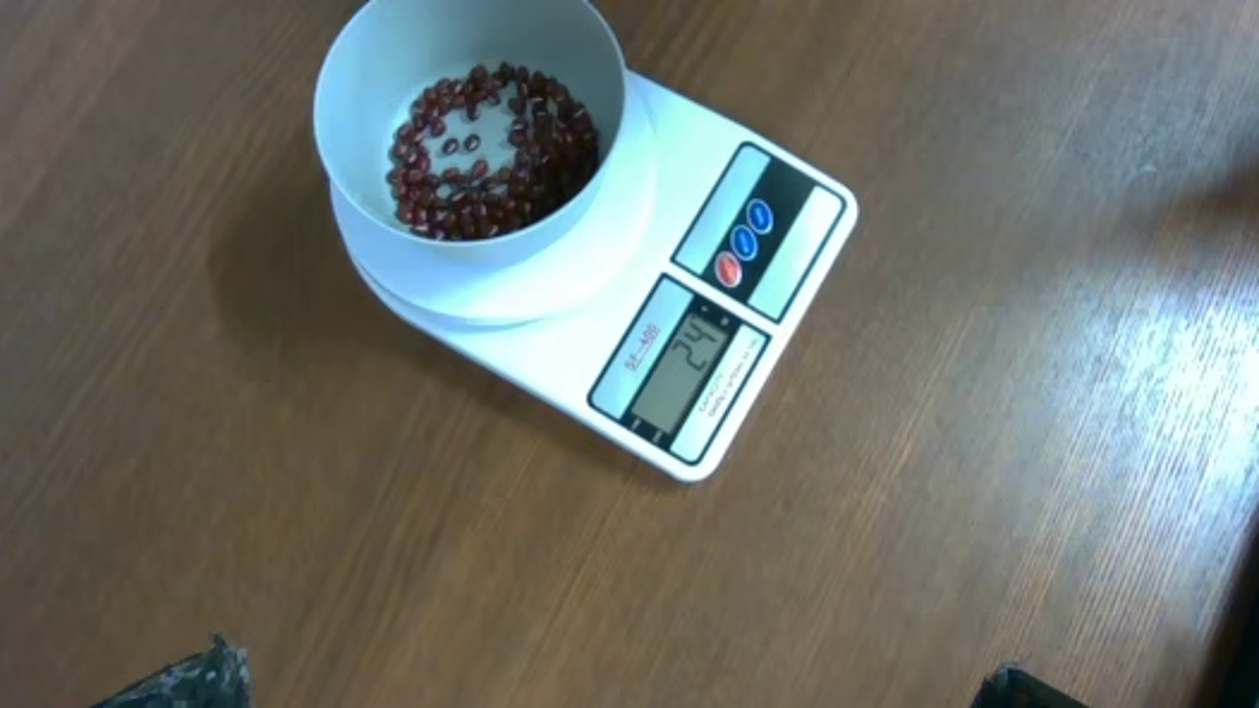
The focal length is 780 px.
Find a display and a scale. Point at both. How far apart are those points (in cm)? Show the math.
Display: pixel (664, 398), depth ≈ 33.4 cm
Scale: pixel (633, 324), depth ≈ 33.8 cm
Offset in the image plane ≈ 3.5 cm
Depth offset = 33.8 − 33.4 = 0.4 cm
Straight-line distance = √(offset in the image plane² + depth offset²) = √(3.5² + 0.4²) = 3.5 cm
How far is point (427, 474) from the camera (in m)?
0.353
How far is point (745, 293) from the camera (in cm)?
34.3
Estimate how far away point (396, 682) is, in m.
0.335
